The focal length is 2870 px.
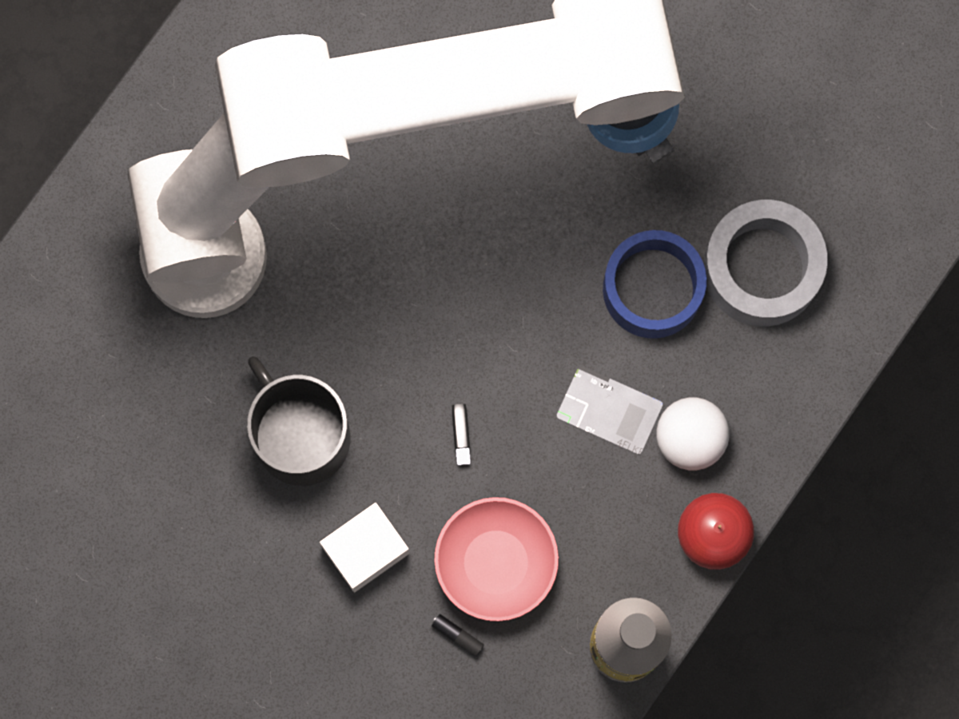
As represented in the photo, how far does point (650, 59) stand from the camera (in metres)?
2.26

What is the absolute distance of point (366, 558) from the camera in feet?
8.55

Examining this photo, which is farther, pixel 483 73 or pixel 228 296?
pixel 228 296

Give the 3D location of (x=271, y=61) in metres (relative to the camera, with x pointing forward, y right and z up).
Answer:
(2.200, -0.159, 0.229)

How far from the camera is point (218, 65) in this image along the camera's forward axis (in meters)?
2.23

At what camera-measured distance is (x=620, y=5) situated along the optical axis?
2.26 meters

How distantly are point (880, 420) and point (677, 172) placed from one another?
2.568 feet

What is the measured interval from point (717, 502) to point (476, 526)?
22.3 centimetres

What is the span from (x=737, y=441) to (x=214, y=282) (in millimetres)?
506

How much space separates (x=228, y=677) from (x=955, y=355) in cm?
115.2

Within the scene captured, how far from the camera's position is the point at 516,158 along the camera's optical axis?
2.71 metres

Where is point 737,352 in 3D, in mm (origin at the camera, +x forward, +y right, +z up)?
(2684, 241, 6)

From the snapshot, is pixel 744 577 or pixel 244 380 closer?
pixel 244 380

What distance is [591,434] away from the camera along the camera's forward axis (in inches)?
105.14

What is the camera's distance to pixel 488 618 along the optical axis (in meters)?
2.60

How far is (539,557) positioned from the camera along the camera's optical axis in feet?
8.65

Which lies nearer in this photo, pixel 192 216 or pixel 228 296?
pixel 192 216
